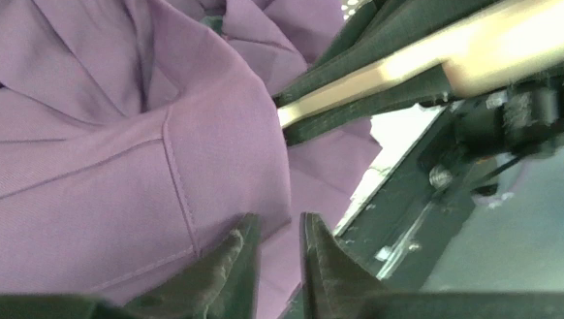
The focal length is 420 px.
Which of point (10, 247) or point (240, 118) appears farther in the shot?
point (10, 247)

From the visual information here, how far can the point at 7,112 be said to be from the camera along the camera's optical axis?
0.865 ft

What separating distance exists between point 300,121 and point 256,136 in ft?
0.06

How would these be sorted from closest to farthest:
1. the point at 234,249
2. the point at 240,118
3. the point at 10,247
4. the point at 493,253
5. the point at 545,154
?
the point at 234,249 < the point at 240,118 < the point at 10,247 < the point at 545,154 < the point at 493,253

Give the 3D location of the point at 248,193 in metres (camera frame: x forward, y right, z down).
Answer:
(0.173, -0.013, 0.014)

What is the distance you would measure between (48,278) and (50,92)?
13.0cm

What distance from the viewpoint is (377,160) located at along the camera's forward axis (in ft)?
1.54

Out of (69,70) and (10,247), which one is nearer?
(10,247)

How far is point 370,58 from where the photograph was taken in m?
0.15

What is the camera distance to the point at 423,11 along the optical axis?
0.14 meters

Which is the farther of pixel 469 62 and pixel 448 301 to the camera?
pixel 469 62

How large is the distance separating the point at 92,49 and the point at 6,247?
146 mm

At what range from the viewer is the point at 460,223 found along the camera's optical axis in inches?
20.80

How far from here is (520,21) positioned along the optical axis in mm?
132

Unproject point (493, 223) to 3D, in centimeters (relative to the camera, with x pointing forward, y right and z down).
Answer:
(56.6, 29.6, 8.9)

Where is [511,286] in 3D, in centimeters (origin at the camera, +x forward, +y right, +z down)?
(56.7, 32.3, 17.9)

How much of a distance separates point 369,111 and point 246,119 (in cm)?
4.8

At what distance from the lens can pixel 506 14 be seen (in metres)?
0.13

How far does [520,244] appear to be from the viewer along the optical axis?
0.59 m

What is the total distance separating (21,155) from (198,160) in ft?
0.43

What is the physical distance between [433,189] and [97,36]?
398 millimetres

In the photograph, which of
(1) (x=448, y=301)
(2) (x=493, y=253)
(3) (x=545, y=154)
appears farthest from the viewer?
(2) (x=493, y=253)

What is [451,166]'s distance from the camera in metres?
0.52
